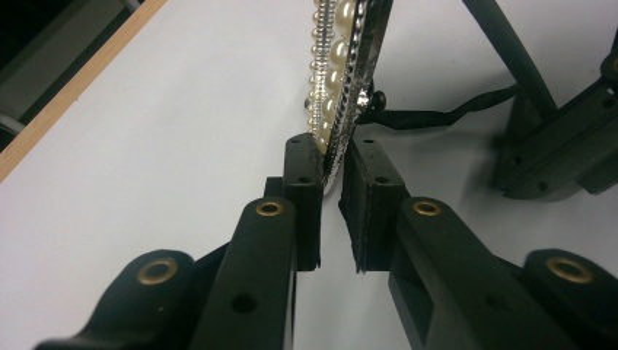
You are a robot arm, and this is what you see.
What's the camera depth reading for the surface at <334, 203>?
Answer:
16.1 centimetres
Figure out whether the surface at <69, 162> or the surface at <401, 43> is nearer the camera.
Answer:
the surface at <401, 43>
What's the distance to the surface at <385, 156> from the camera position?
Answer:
9.9 centimetres
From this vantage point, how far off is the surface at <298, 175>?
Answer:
8.9 centimetres
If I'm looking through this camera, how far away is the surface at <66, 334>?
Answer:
17.3 centimetres
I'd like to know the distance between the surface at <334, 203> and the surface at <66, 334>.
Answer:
16.5 centimetres
